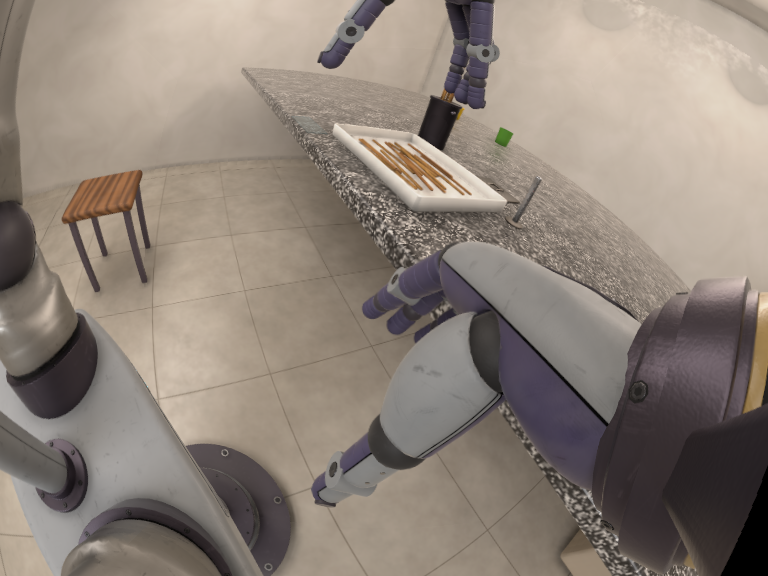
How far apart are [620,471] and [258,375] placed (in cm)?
130.7

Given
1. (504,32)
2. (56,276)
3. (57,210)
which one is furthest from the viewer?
(504,32)

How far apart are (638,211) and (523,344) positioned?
2139 mm

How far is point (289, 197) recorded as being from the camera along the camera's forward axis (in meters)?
2.221

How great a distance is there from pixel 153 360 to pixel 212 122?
6.865 feet

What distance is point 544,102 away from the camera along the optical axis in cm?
178.3

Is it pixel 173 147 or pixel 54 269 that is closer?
pixel 54 269

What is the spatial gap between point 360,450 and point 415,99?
2.431m

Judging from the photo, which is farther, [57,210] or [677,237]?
[57,210]

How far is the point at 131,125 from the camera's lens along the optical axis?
65.27 inches

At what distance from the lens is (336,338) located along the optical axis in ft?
4.677

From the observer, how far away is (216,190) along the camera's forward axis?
203.9cm

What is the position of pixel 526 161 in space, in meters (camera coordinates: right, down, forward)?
(0.770, -0.684, 1.434)

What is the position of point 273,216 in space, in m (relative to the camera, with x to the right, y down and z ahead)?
(-0.765, -0.495, 1.986)

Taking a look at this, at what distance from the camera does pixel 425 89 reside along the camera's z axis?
109.12 inches

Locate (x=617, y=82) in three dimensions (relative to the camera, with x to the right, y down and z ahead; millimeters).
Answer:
(1539, -1354, 1268)

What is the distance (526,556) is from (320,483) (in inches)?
54.85

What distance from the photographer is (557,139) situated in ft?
5.882

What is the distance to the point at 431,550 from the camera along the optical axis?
820 mm

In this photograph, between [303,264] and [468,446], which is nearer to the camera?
[468,446]

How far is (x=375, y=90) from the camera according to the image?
5.991 feet

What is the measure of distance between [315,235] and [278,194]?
1.940ft

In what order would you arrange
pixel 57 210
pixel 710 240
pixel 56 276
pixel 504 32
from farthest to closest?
1. pixel 504 32
2. pixel 57 210
3. pixel 710 240
4. pixel 56 276
